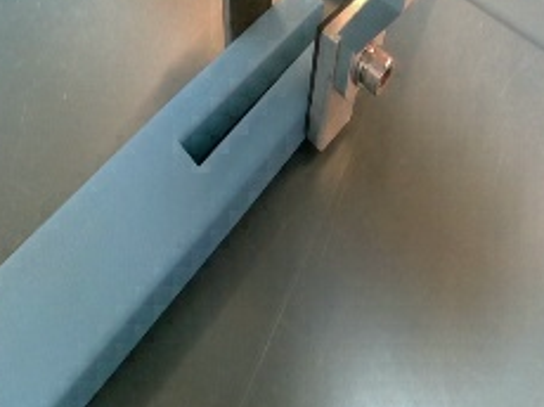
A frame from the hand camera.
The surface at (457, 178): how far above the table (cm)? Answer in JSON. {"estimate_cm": 0.0}
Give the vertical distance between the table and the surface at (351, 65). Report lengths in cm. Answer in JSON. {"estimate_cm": 4.3}
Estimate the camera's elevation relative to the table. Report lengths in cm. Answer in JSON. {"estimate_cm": 12.1}
